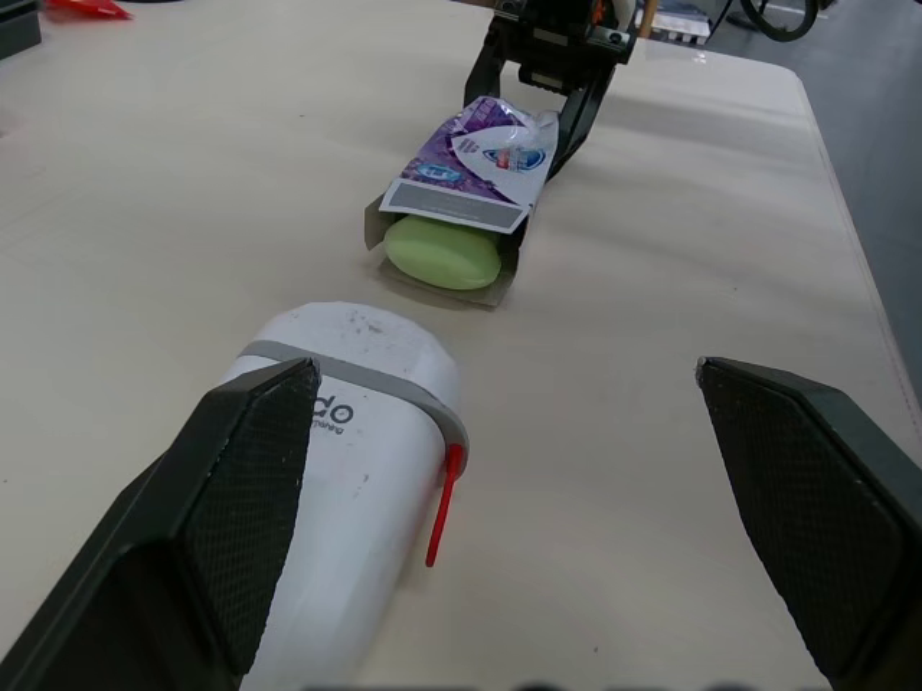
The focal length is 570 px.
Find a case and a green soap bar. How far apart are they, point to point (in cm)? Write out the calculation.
Case: pixel (339, 461), depth ≈ 13.4 cm
Green soap bar: pixel (444, 256), depth ≈ 24.5 cm
Difference across the image ≈ 6.8 cm
Depth difference = 24.5 − 13.4 = 11.1 cm
Total distance = √(difference across the image² + depth difference²) = √(6.8² + 11.1²) = 13.0 cm
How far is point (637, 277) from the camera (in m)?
0.274
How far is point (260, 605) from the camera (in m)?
0.075
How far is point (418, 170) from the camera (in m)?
0.261
